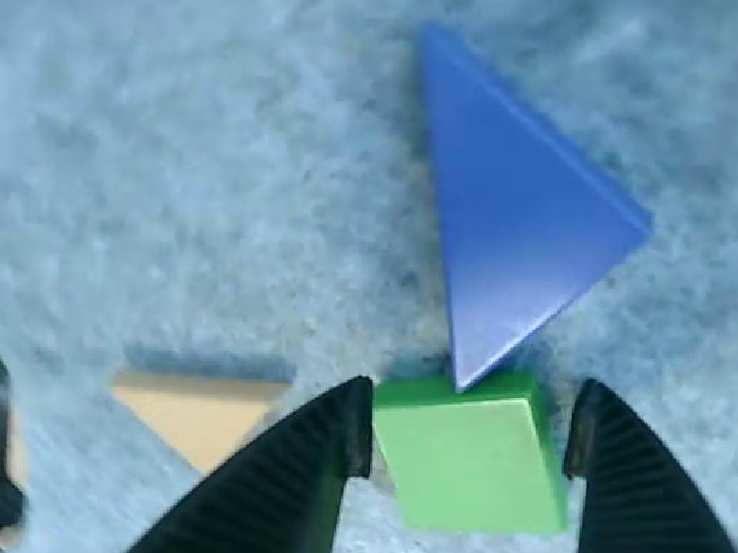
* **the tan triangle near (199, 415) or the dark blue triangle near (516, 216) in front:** The dark blue triangle.
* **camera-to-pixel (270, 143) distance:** 12 centimetres.
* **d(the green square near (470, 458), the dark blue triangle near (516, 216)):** 5 centimetres.
